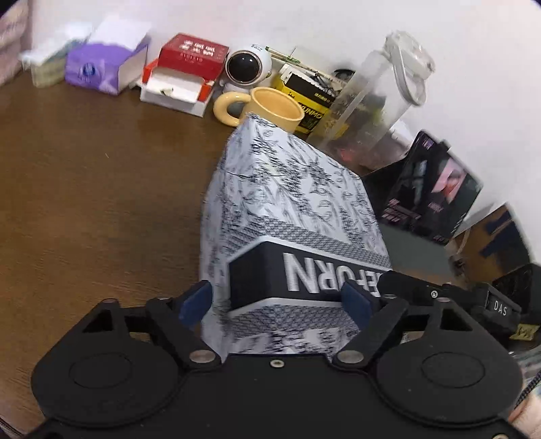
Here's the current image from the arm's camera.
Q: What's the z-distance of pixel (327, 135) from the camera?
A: Roughly 381 mm
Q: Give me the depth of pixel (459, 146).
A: Roughly 598 mm
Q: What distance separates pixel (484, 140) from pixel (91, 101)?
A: Roughly 1000 mm
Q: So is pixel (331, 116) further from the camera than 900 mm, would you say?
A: No
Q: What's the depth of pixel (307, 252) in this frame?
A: Roughly 145 mm
